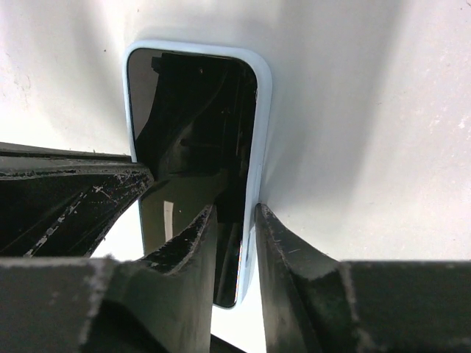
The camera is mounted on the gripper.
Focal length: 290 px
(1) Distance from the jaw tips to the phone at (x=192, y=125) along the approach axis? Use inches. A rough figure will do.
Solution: 1 inch
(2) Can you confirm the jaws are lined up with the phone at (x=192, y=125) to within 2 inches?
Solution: yep
